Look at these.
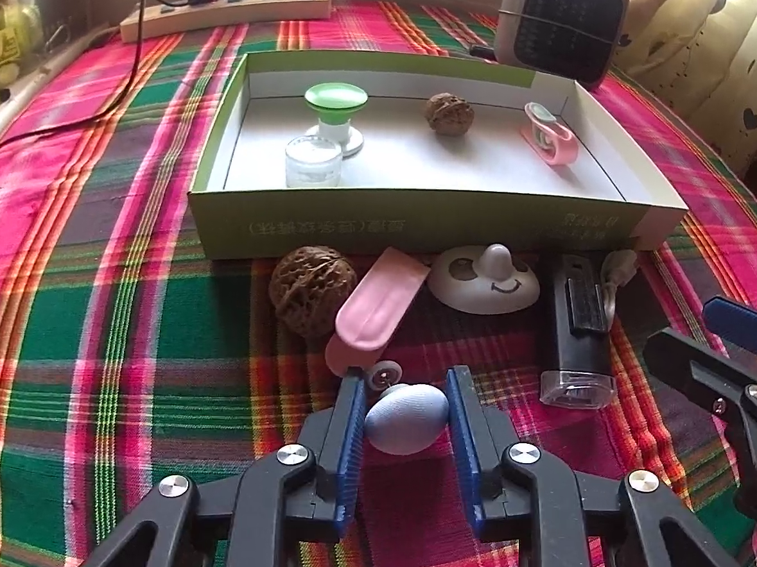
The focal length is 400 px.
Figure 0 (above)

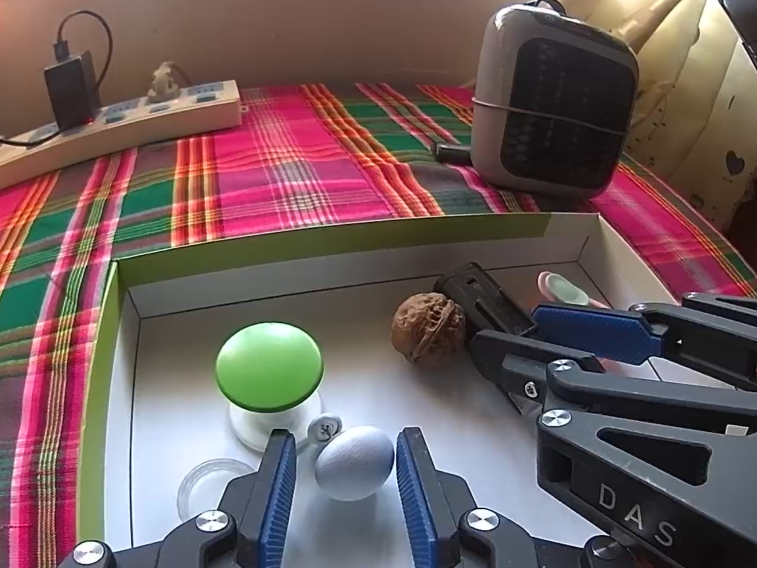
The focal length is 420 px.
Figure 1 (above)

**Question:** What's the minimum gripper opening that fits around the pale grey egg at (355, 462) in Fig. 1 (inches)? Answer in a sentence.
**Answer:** A grasp on the pale grey egg at (355, 462) in Fig. 1 requires a jaw opening of about 1.0 inches.

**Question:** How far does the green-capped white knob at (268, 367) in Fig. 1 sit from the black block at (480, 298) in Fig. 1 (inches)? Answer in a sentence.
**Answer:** Measured point to point, the black block at (480, 298) in Fig. 1 and the green-capped white knob at (268, 367) in Fig. 1 are 3.6 inches apart.

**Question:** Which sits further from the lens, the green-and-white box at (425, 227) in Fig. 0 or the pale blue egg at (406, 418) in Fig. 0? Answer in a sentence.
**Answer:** Measured from the camera, the farther of the pale blue egg at (406, 418) in Fig. 0 and the green-and-white box at (425, 227) in Fig. 0 is the green-and-white box.

